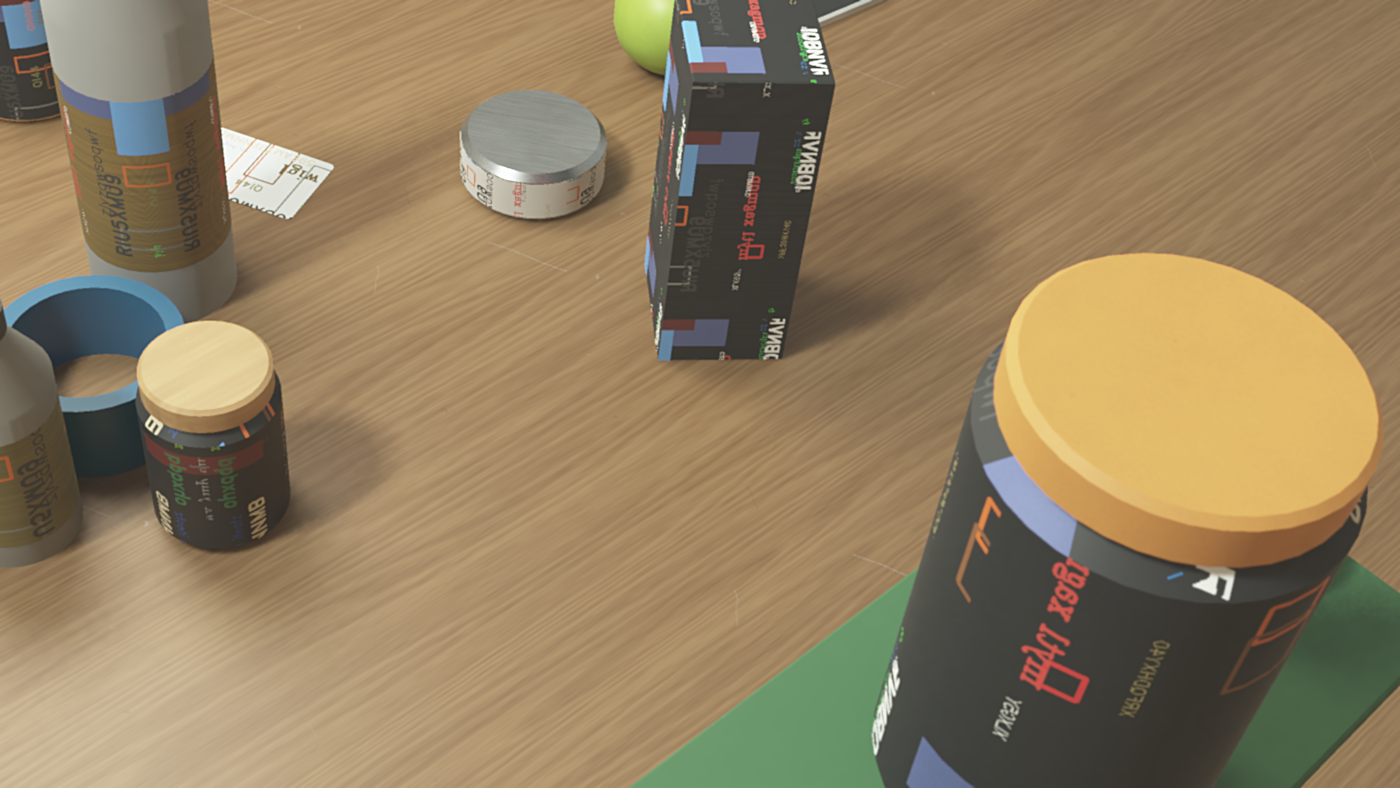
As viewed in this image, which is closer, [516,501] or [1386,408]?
[516,501]

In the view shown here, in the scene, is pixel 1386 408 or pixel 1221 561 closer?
pixel 1221 561

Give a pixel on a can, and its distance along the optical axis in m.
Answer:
[532, 154], 1.051 m

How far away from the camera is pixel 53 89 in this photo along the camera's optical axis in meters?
1.065

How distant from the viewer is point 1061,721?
390mm

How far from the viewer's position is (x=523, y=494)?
923mm

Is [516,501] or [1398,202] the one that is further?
[1398,202]

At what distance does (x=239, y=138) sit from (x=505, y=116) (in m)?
0.160

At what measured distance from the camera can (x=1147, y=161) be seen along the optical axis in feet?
3.820

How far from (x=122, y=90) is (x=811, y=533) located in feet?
1.300

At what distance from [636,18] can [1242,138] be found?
1.319 feet

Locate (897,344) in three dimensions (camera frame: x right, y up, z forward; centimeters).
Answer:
(11.1, 2.8, 102.6)

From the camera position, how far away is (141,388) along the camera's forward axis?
816 millimetres

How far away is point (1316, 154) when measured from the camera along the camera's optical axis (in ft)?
3.898

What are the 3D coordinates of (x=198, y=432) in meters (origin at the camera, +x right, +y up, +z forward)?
(-0.223, -0.017, 0.817)

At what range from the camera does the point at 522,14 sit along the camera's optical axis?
1.203 meters

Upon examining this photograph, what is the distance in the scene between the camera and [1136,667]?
1.218 ft

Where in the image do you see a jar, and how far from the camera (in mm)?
[213,434], 821 mm

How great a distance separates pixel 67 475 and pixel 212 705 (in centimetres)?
13.0
